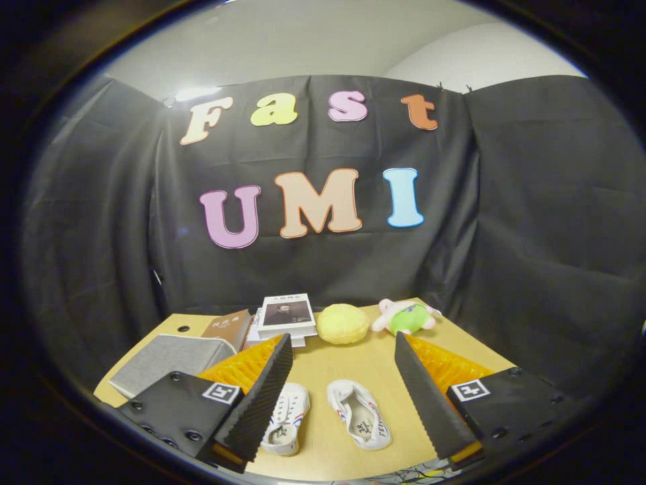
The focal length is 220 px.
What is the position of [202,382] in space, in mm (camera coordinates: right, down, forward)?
(-56, 68, 66)

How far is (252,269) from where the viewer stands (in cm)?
104.5

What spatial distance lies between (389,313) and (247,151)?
3.403ft

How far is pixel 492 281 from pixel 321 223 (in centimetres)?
93.8

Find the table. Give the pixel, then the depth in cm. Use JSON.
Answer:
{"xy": [351, 364], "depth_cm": 52.7}

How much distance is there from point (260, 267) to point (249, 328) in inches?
15.92

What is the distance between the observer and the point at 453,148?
0.947 meters

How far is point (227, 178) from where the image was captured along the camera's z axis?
3.233 feet

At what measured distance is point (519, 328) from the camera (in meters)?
0.658

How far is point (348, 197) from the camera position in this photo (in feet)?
3.331

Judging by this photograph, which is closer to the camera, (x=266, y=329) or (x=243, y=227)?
(x=266, y=329)

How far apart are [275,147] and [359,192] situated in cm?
49.0

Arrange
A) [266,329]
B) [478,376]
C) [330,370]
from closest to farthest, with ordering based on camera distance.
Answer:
1. [478,376]
2. [330,370]
3. [266,329]

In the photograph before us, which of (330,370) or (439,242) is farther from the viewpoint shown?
(439,242)

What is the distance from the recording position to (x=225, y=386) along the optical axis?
0.223 feet

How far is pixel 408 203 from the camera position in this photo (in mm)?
1005

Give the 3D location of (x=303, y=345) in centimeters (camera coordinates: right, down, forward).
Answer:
(-6.6, 34.2, 58.2)

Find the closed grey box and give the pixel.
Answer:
(172, 360)

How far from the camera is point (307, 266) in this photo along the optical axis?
3.465 feet
